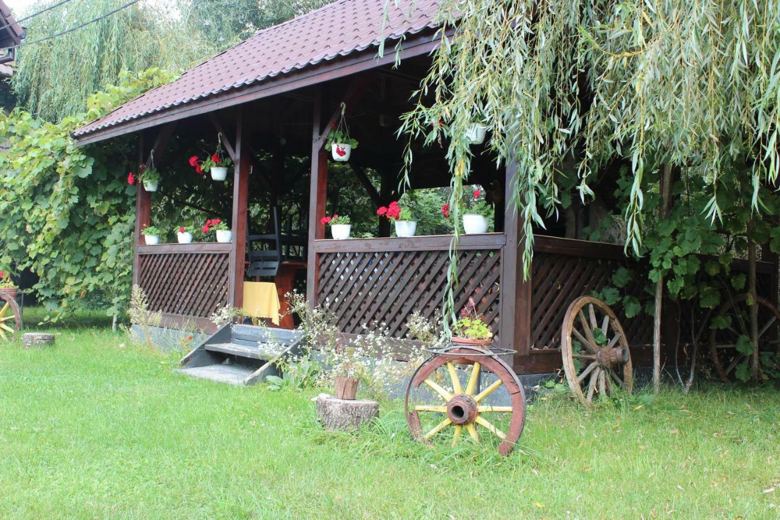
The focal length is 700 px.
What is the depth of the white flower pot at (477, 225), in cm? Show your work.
Edges: (462, 222), (488, 222)
Physical size: about 20.4 cm
Size in pixels = 488 - 462 = 26 px
Distance from the camera = focal length * physical size / size in pixels = 700 * 20.4 / 26 = 549.2 cm
